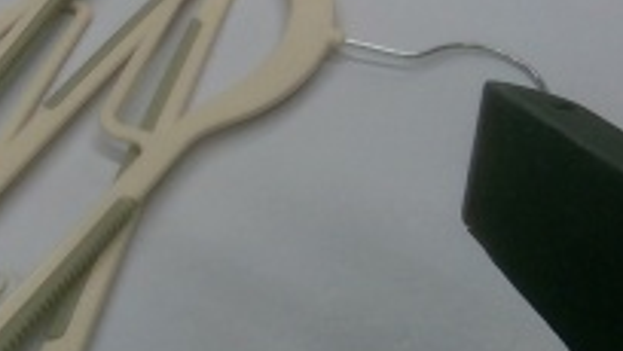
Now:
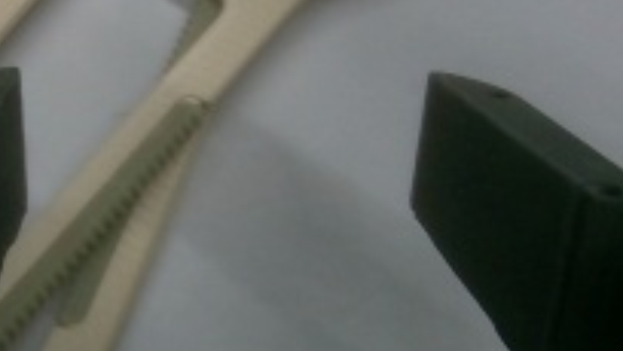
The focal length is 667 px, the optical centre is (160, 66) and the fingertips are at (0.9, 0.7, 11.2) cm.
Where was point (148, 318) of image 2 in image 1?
[105, 331]
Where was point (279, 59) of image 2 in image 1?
[179, 179]
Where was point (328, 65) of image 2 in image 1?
[209, 179]
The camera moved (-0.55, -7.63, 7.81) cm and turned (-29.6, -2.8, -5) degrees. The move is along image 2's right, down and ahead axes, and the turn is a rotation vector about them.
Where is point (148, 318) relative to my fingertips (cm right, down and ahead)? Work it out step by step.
Same point in image 1: (105, 331)
Lens distortion: small
With the camera's turn undone = (105, 331) rotated by (29.6, 2.8, 5) degrees = (134, -31)
Parallax in y = -31 - 318 = -349 px
Pixels from centre = -31 - 66 = -97 px
Depth = (focal length · move down - pixels from centre · move ahead) / parallax = (667 · (-7.63) - (-97) · 7.81) / (-349) = (-5089.21 - (-757.57)) / (-349) = -4331.64 / (-349) = 12.4 cm
Right of the camera = (x - centre x) · depth / focal length = (148 - 160) · 12.4 / 667 = -0.2 cm
Down from the camera = (y - centre y) · depth / focal length = (318 - 66) · 12.4 / 667 = 4.7 cm
From the fingertips = (right, down, depth) - fingertips = (-0.2, 4.7, 12.4) - (0.9, 0.7, 11.2) = (-1.1, 4.0, 1.2) cm
Would the fingertips close on that exact spot? no
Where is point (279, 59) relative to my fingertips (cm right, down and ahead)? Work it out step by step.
Same point in image 1: (179, 179)
Lens distortion: small
With the camera's turn undone = (179, 179) rotated by (29.6, 2.8, 5) degrees = (220, -173)
Parallax in y = -173 - 59 = -232 px
Pixels from centre = -173 - 66 = -239 px
Depth = (focal length · move down - pixels from centre · move ahead) / parallax = (667 · (-7.63) - (-239) · 7.81) / (-232) = (-5089.21 - (-1866.59)) / (-232) = -3222.62 / (-232) = 13.9 cm
Right of the camera = (x - centre x) · depth / focal length = (279 - 160) · 13.9 / 667 = 2.5 cm
Down from the camera = (y - centre y) · depth / focal length = (59 - 66) · 13.9 / 667 = -0.1 cm
From the fingertips = (right, down, depth) - fingertips = (2.5, -0.1, 13.9) - (0.9, 0.7, 11.2) = (1.6, -0.8, 2.7) cm
Would the fingertips close on that exact spot? no
